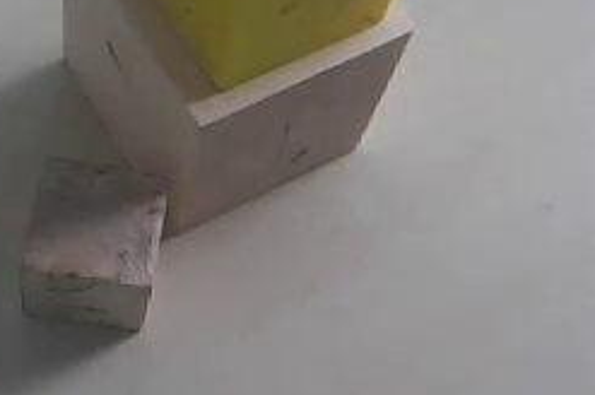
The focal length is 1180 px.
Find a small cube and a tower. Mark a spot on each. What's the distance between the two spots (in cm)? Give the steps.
Small cube: at (95, 242), depth ~ 35.9 cm
Tower: at (242, 44), depth ~ 32.6 cm
Difference in the image plane ~ 7.2 cm
Depth difference = 35.9 - 32.6 = 3.3 cm
Distance = sqrt(difference in the image plane**2 + depth difference**2) = sqrt(7.2**2 + 3.3**2) = 7.9 cm
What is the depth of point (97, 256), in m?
0.357
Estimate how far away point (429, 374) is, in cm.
40.8
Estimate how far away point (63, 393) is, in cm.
37.8
